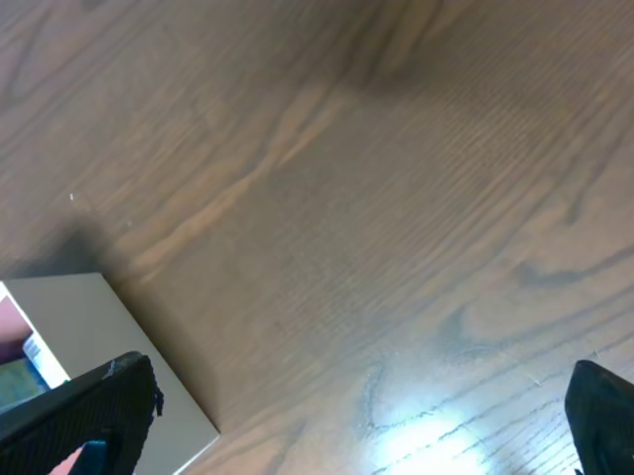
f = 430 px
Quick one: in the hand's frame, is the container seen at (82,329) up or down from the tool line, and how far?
5.3 inches down

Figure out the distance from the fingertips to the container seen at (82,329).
~12.7 inches

